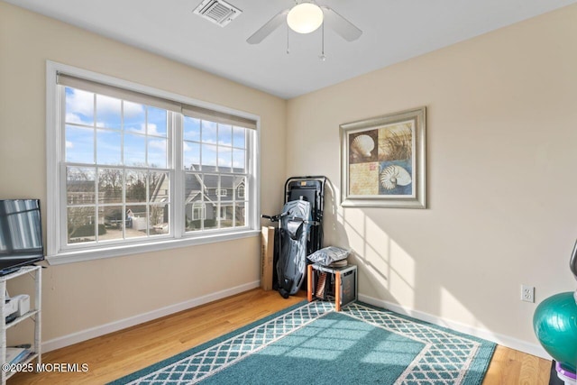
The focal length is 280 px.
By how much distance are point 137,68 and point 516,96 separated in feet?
11.2

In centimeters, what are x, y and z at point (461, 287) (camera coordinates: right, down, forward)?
(159, 87, 255)

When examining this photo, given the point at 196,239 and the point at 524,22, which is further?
the point at 196,239

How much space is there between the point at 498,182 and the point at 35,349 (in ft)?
12.5

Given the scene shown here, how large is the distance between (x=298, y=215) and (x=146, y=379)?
223 cm

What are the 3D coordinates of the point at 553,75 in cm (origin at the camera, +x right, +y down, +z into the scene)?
(203, -90, 212)

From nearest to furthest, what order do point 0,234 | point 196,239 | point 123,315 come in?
point 0,234, point 123,315, point 196,239

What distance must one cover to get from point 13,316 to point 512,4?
4161mm

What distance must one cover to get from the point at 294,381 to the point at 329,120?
2857 mm

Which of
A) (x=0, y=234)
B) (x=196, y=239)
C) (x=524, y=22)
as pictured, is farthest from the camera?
(x=196, y=239)

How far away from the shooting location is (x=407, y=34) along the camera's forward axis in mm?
2439

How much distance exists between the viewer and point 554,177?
6.94 feet

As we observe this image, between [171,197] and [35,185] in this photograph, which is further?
[171,197]

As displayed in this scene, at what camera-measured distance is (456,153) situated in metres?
2.58

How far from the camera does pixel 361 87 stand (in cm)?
328

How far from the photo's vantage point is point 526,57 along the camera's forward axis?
222 centimetres

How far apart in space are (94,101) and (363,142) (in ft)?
9.08

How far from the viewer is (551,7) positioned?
2084 mm

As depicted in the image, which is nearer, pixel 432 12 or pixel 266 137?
pixel 432 12

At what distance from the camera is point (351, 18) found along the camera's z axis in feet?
7.31

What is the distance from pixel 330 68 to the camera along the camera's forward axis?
3102mm

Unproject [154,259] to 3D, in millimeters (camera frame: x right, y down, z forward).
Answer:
(-1375, 685, 2848)

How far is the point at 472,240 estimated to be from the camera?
249cm
